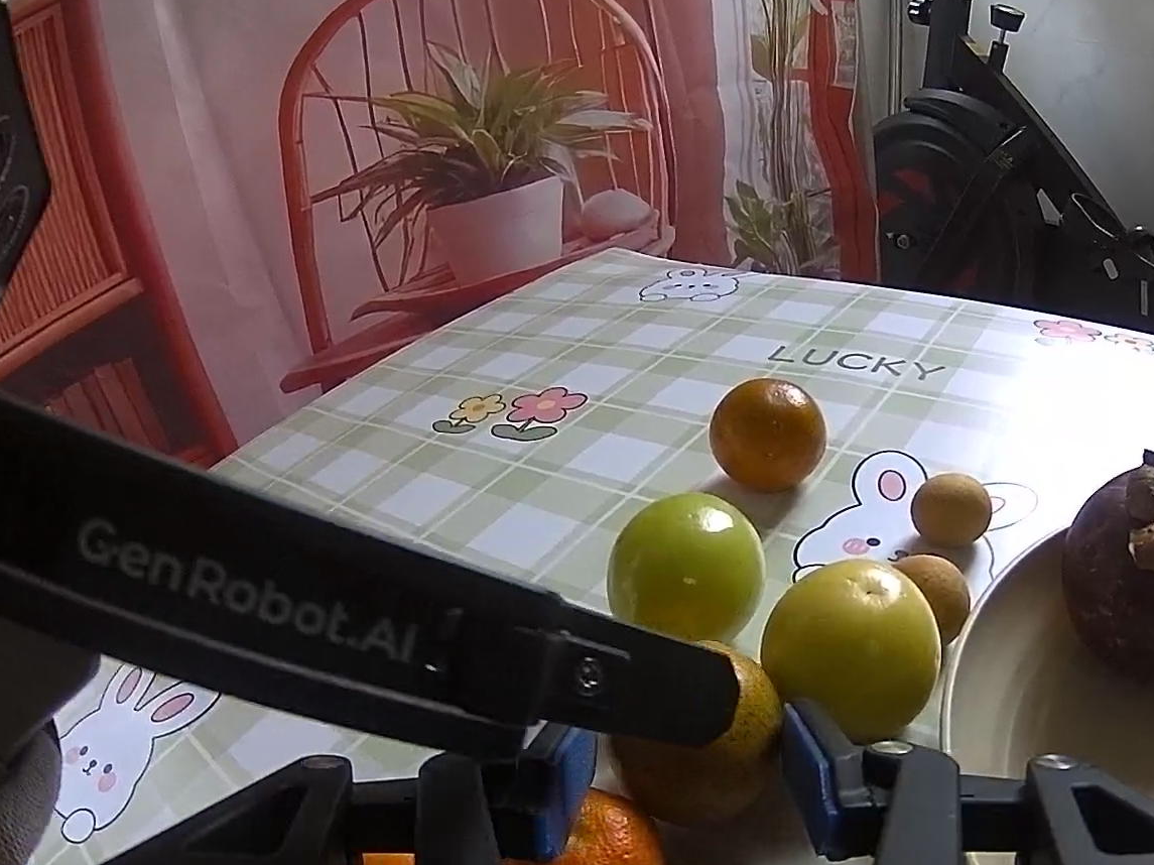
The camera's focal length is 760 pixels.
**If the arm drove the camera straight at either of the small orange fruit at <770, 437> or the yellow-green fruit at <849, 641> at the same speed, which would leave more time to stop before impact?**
the small orange fruit

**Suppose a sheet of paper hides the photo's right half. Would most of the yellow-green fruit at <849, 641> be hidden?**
yes

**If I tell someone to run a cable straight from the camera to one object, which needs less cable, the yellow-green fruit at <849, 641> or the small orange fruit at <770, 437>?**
the yellow-green fruit

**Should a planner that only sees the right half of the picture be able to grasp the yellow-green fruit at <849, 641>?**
yes

